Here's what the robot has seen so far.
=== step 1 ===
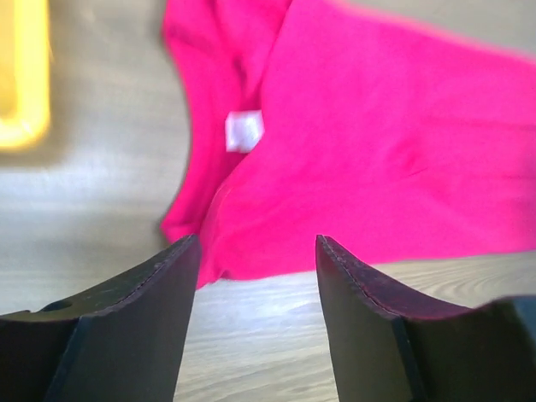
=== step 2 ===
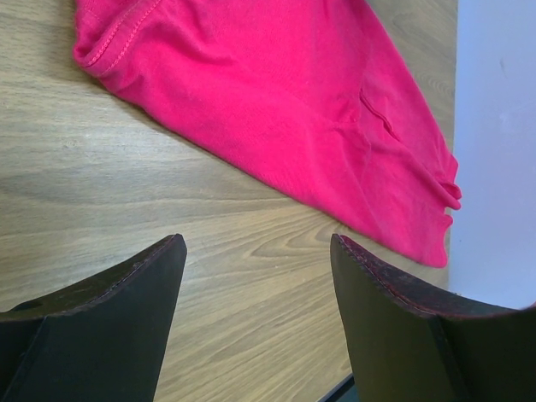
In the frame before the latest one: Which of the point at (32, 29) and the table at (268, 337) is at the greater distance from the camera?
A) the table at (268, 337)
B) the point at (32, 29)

A

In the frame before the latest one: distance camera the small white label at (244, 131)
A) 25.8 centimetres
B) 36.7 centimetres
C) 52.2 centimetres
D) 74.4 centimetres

A

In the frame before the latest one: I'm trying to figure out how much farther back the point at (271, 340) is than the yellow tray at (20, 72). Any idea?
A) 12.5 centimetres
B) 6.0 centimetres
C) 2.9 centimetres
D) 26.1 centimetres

A

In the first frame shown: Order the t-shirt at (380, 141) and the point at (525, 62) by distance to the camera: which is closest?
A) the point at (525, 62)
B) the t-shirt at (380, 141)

B

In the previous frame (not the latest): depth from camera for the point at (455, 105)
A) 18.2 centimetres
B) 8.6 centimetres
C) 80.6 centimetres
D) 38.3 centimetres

D

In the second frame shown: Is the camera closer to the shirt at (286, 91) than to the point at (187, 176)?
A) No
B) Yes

A

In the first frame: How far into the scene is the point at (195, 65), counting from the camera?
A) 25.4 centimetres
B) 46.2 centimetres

A

